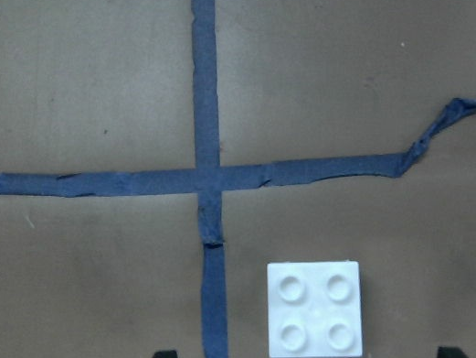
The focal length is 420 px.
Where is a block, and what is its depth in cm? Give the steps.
Pixel: (312, 297)
Endpoints: (313, 262), (315, 357)
Span in the image = √((315 - 313)² + (357 - 262)²) = 95 px
Actual span ≈ 3.2 cm
Distance from the camera = focal length · actual span / span in the image = 420 · 3.2 / 95 = 14.1 cm
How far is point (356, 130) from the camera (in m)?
0.17
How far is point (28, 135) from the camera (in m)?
0.18
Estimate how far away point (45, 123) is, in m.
0.18
